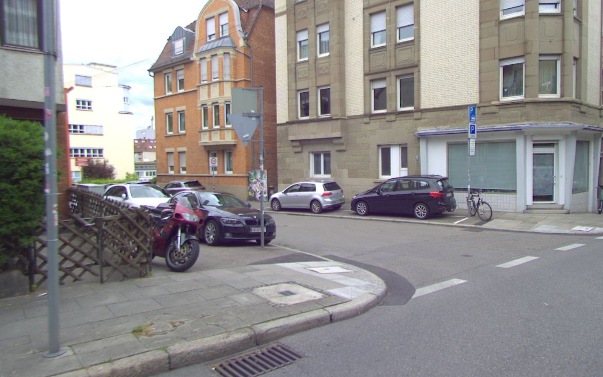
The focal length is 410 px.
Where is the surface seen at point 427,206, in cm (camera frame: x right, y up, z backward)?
(489, -68, -1577)

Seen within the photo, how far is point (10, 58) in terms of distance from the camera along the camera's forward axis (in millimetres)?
9543

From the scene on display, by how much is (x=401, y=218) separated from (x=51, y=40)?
1431 centimetres

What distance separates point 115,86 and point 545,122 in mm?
67798

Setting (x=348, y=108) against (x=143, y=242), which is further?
(x=348, y=108)

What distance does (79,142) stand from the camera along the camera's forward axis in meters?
64.8

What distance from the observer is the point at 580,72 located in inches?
651

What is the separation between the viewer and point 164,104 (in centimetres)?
3379

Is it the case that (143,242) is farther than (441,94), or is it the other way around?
(441,94)

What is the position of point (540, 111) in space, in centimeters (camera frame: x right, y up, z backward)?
(944, 295, -1585)

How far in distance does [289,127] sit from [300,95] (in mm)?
1857

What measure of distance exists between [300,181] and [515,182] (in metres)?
9.53

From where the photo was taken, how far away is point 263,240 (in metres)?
9.84

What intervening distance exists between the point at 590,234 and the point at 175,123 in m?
28.7

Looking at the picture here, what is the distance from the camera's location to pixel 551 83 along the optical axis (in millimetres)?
16201

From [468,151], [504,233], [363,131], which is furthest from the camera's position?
[363,131]

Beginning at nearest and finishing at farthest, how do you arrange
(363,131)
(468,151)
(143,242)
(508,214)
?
(143,242), (508,214), (468,151), (363,131)

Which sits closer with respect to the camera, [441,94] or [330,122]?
[441,94]

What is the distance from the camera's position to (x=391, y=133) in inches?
793

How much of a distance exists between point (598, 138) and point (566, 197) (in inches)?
154

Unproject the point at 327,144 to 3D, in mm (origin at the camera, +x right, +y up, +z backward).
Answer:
(1463, 2368, -22836)

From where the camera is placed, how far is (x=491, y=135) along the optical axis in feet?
55.8

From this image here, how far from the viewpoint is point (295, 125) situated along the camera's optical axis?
23656mm
